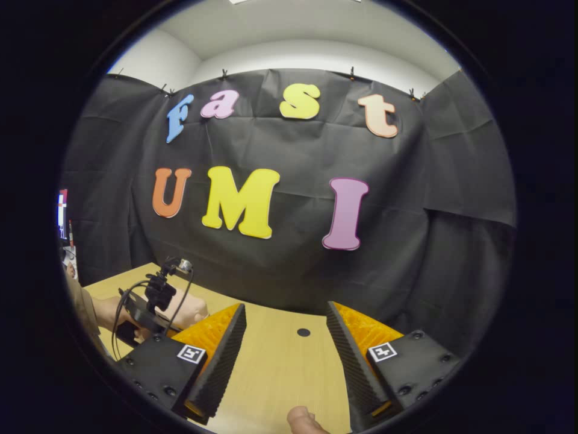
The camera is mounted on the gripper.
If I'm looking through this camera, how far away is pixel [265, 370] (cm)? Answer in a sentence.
In camera coordinates, pixel [265, 370] has a depth of 42.7 cm.
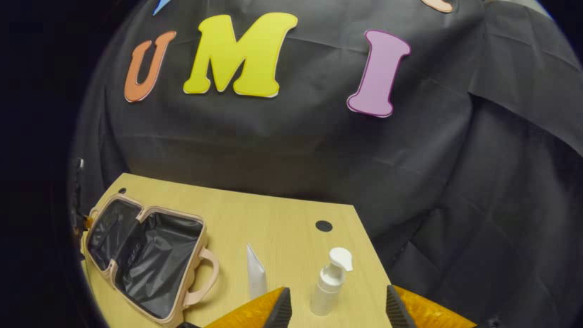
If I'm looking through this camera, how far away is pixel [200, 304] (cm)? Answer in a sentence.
In camera coordinates, pixel [200, 304] has a depth of 37.9 cm.
